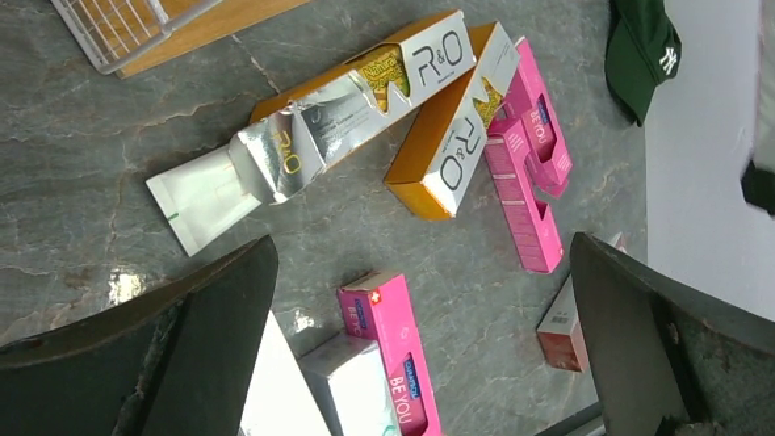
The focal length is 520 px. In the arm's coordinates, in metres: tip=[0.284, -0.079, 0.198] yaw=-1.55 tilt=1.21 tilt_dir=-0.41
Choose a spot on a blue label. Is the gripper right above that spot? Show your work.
Blue label: at (410, 364)
Where the gripper would land: (163, 250)
Gap right in the picture: about 0.166 m
Gap up in the picture: about -0.081 m
Picture right, in the arm's axes = (cos(yaw), sin(yaw)) = (cos(-1.55), sin(-1.55)) = (0.021, -1.000)
Picture up, in the arm's axes = (-sin(yaw), cos(yaw)) = (1.000, 0.021)
Move = gap right * picture right + gap up * picture up = 0.166 * (0.021, -1.000) + (-0.081) * (1.000, 0.021) = (-0.078, -0.168) m
Target = tip + move = (0.284, -0.079) + (-0.078, -0.168) = (0.206, -0.247) m
Length of the move = sqrt((-0.078)^2 + (-0.168)^2) = 0.185 m
Lined up (within 0.02 m)? 0.185 >= 0.02, so no
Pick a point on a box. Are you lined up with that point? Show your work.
Box: at (434, 167)
Where the gripper would land: (163, 250)
Gap right in the picture: about 0.176 m
Gap up in the picture: about 0.062 m
Picture right, in the arm's axes = (cos(yaw), sin(yaw)) = (cos(-1.55), sin(-1.55)) = (0.021, -1.000)
Picture up, in the arm's axes = (-sin(yaw), cos(yaw)) = (1.000, 0.021)
Move = gap right * picture right + gap up * picture up = 0.176 * (0.021, -1.000) + 0.062 * (1.000, 0.021) = (0.066, -0.175) m
Target = tip + move = (0.284, -0.079) + (0.066, -0.175) = (0.350, -0.254) m
Length of the move = sqrt(0.066^2 + (-0.175)^2) = 0.187 m
Lined up (within 0.02 m)? 0.187 >= 0.02, so no
